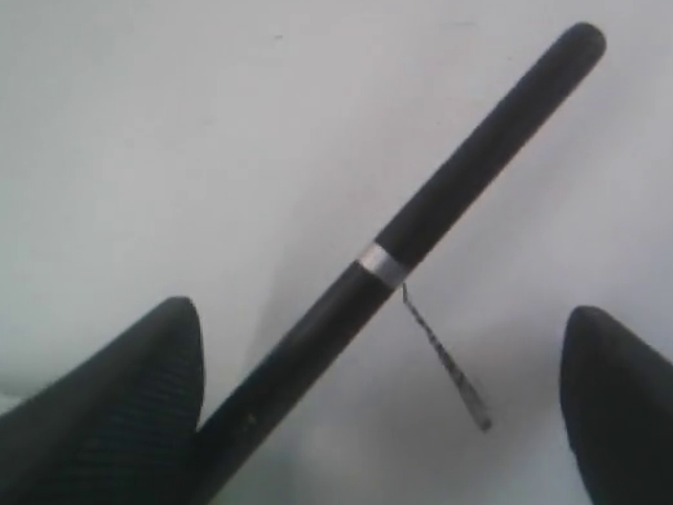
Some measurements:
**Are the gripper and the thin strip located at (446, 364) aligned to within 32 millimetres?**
Yes

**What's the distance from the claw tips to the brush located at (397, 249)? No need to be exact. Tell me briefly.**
About 29 millimetres from the brush located at (397, 249).

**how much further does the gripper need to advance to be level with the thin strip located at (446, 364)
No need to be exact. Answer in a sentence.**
That'd be 23 millimetres.

